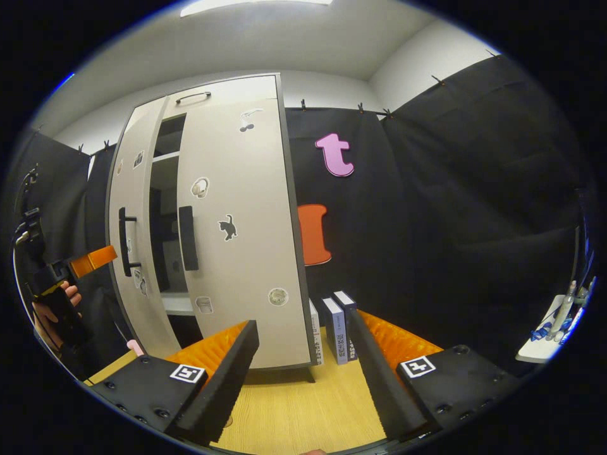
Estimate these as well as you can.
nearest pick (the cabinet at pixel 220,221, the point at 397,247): The cabinet at pixel 220,221
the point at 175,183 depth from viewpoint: 61.9 cm
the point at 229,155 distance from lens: 40.3 cm
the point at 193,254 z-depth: 35.3 cm
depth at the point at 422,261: 96.4 cm
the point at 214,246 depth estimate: 38.5 cm
